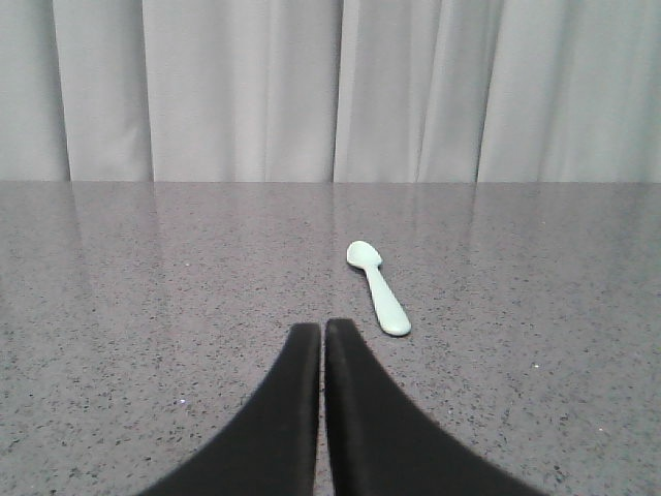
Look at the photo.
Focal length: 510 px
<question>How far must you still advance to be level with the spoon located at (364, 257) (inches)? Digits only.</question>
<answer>13.1</answer>
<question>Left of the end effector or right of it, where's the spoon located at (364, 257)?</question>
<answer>right</answer>
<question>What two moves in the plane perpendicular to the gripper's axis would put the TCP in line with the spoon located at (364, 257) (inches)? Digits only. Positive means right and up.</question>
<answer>1.9, -5.2</answer>
